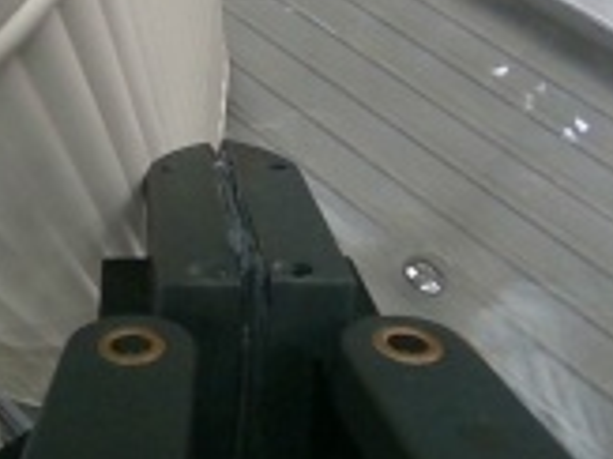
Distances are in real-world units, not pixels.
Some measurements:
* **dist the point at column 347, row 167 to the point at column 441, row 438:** 12 cm
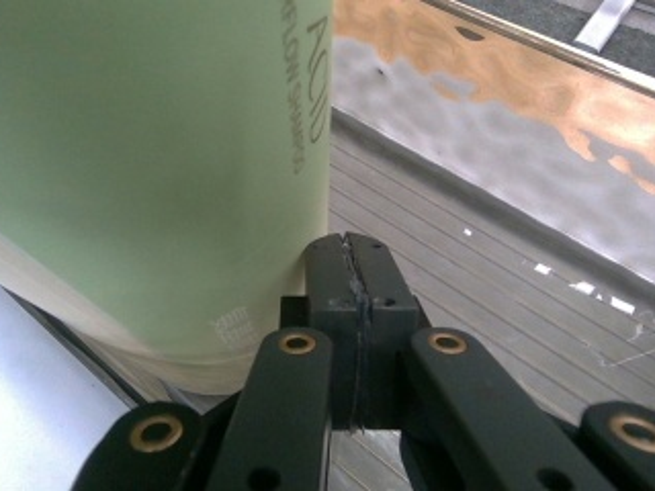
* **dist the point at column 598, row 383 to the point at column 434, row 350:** 13 cm
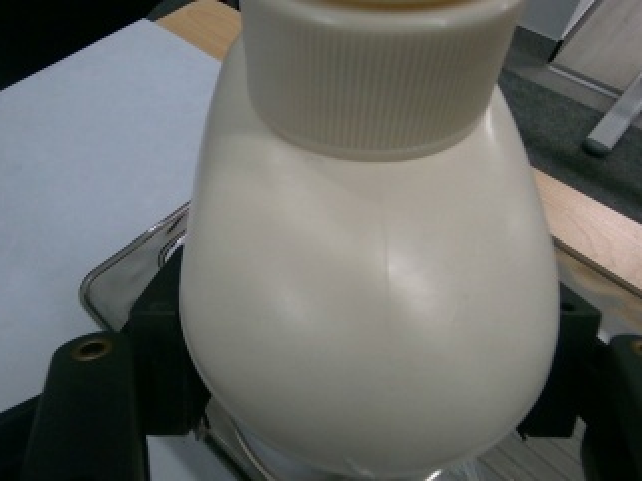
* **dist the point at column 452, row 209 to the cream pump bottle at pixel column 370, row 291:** 2 cm
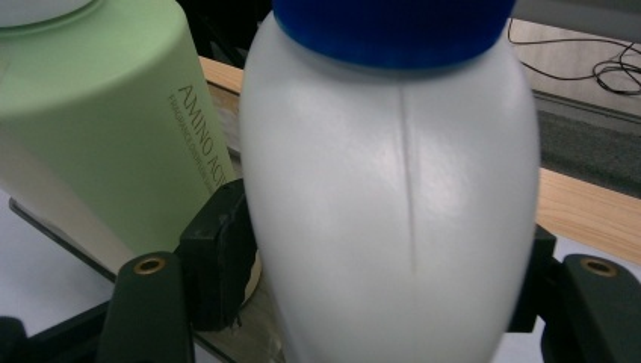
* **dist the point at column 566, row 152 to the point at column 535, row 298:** 142 cm
